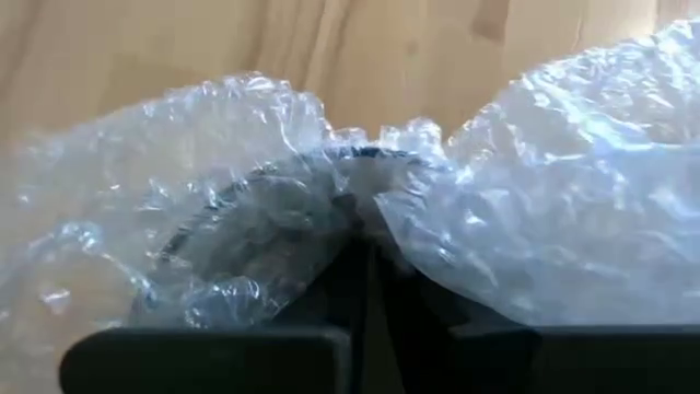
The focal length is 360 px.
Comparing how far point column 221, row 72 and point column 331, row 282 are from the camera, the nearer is point column 331, row 282.
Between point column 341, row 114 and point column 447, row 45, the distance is 5.7 centimeters.
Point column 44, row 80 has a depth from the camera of 12.9 centimeters.
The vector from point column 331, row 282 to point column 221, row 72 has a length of 10.5 centimeters.
